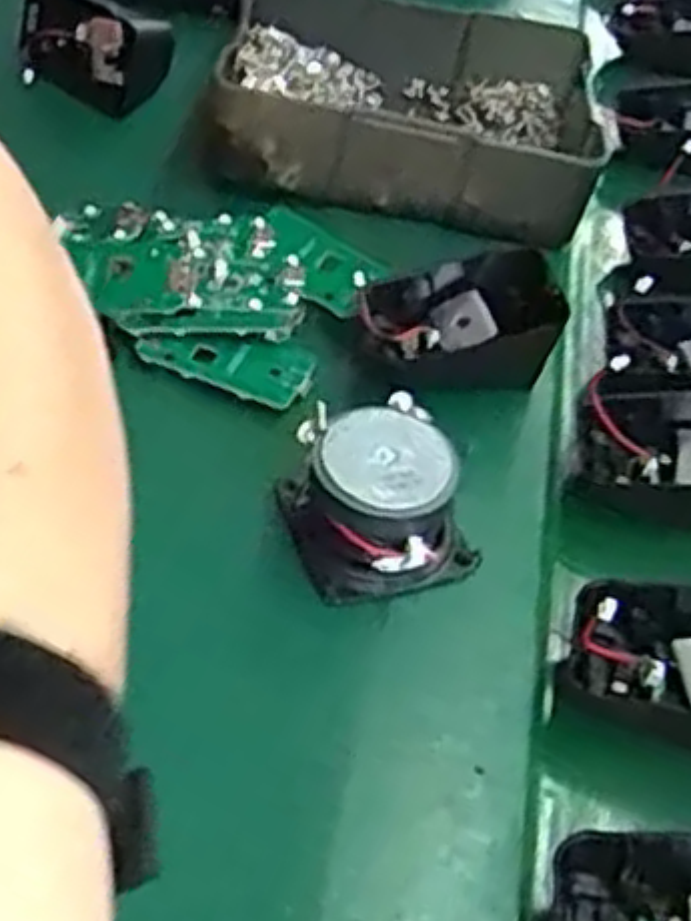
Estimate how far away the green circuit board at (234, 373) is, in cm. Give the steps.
Edge pixels: (132, 354), (316, 364)
Physical span ≈ 6.6 cm
Span in pixels = √((316 - 132)² + (364 - 354)²) = 184 px
Focal length ≈ 1230 px
Distance = focal length · physical span / span in pixels = 1230 · 6.6 / 184 = 44.1 cm
